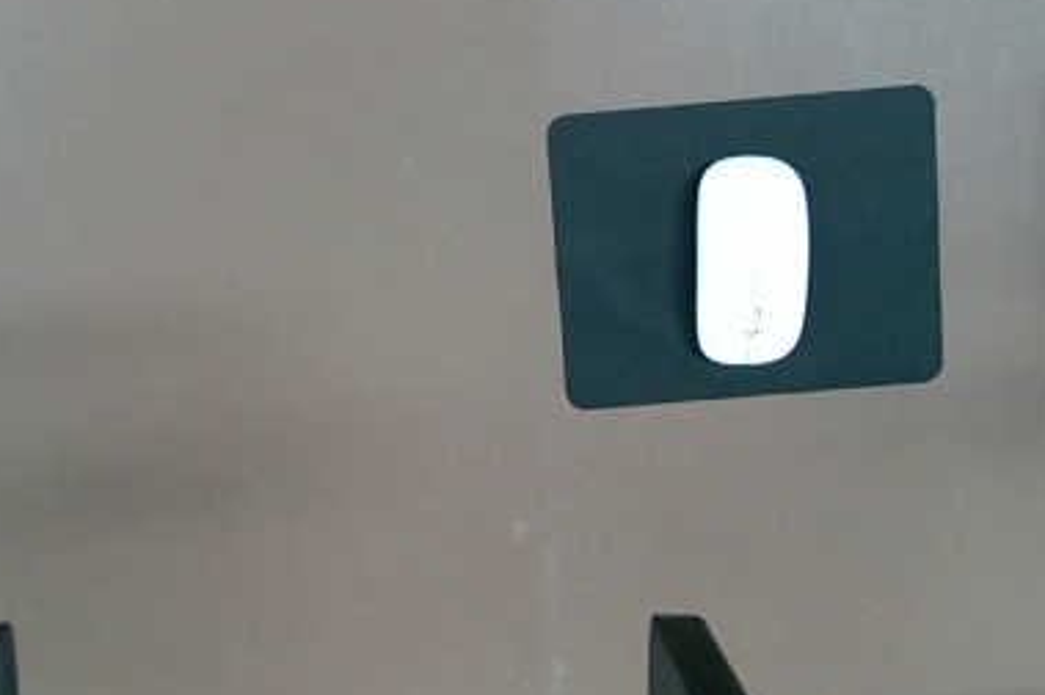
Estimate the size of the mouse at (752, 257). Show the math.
True span ≈ 11.3 cm
Opposite edges: (752, 155), (752, 365)
Span in pixels = 365 − 155 = 210 px
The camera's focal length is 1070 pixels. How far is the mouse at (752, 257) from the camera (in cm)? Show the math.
Distance = focal length × true span ÷ span in pixels = 1070 × 11.3 ÷ 210 = 57.6 cm
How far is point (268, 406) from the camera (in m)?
0.594
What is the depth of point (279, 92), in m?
0.571
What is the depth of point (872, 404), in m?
0.586
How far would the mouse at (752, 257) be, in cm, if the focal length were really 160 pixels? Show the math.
Distance = focal length × true span ÷ span in pixels = 160 × 11.3 ÷ 210 = 8.6 cm
